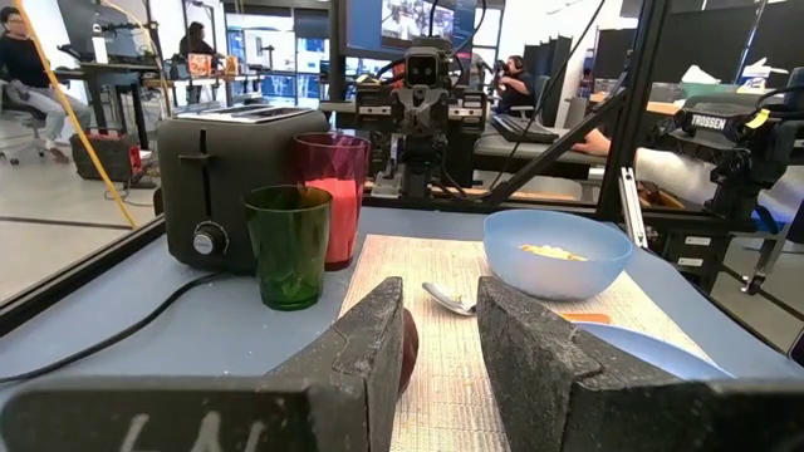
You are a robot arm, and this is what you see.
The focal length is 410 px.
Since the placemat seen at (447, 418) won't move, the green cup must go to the right in the image to meet it.
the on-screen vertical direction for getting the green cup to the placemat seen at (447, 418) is down
